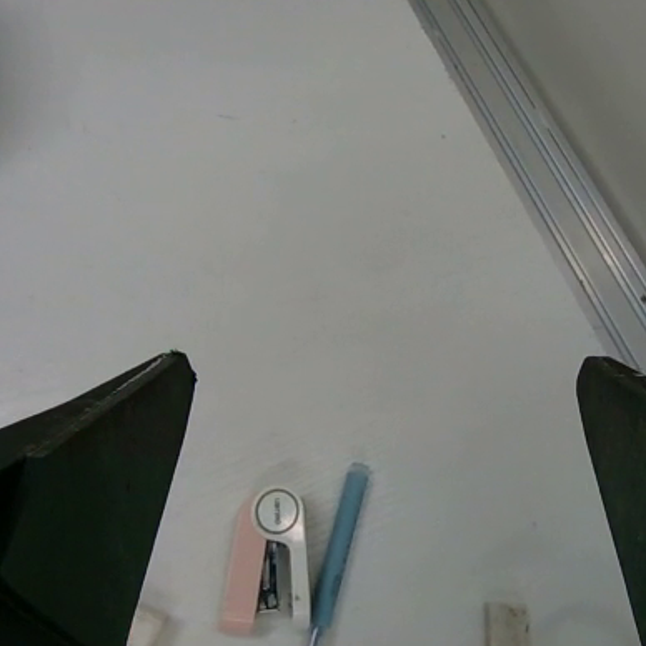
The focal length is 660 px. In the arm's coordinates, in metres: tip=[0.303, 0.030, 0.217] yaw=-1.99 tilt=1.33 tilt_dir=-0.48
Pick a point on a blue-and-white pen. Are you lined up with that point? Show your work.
Blue-and-white pen: at (328, 585)
Spot straight below the gripper: (291, 498)
Error right in the image ≈ 0.022 m
Error up in the image ≈ -0.038 m
Image right, in the arm's axes = (cos(yaw), sin(yaw)) = (cos(-1.99), sin(-1.99)) = (-0.407, -0.913)
Image up, in the arm's axes = (-sin(yaw), cos(yaw)) = (0.913, -0.407)
Move = error right × image right + error up × image up = 0.022 × (-0.407, -0.913) + (-0.038) × (0.913, -0.407) = (-0.044, -0.005) m
New position = tip + move = (0.303, 0.030) + (-0.044, -0.005) = (0.259, 0.025) m
Distance to move = √((-0.044)² + (-0.005)²) = 0.044 m
Lined up (within 0.02 m)? 0.044 ≥ 0.02, so no
